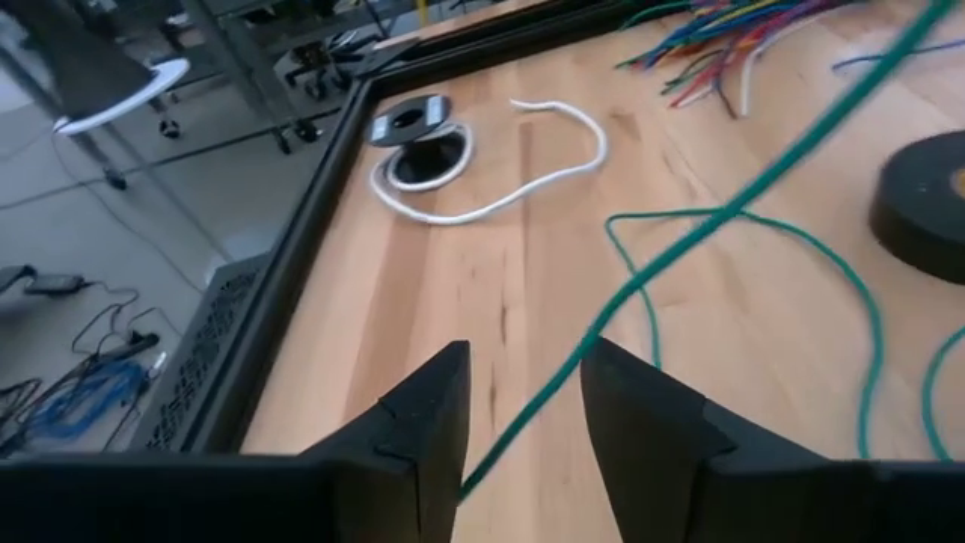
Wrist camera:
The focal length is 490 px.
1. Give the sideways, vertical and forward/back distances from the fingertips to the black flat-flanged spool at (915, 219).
Right by 15 centimetres, then up by 1 centimetre, then forward by 9 centimetres.
